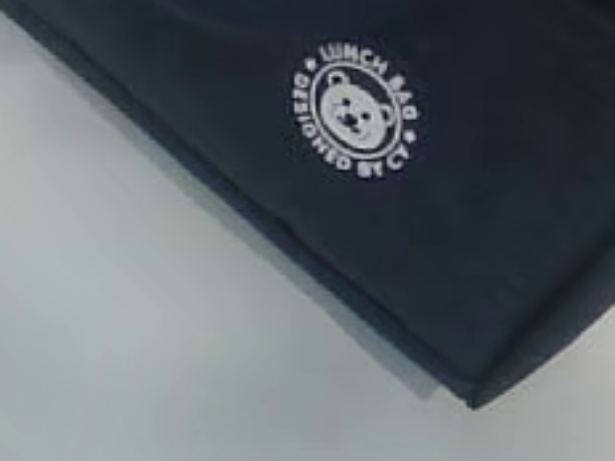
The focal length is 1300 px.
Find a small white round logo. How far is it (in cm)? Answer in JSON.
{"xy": [356, 115], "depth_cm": 30.0}
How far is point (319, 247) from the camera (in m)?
0.347
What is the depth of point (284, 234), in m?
0.359
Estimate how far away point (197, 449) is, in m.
0.342
